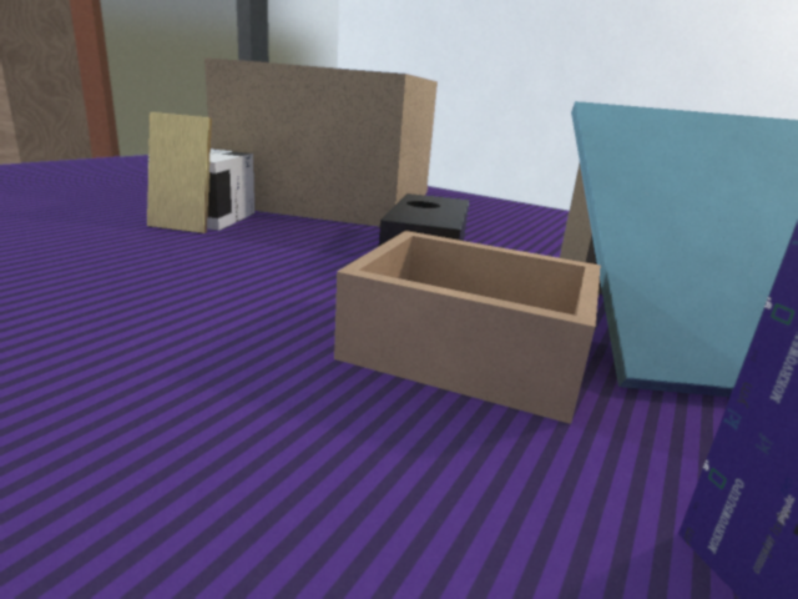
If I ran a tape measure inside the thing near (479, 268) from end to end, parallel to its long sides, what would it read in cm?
9.4cm
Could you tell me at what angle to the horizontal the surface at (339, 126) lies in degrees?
90 degrees
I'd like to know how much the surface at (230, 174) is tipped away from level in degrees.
90 degrees
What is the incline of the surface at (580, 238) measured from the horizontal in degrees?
90 degrees
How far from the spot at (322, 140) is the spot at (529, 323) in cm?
32.6cm
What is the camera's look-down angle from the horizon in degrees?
22 degrees
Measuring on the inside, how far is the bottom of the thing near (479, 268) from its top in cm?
3.7cm
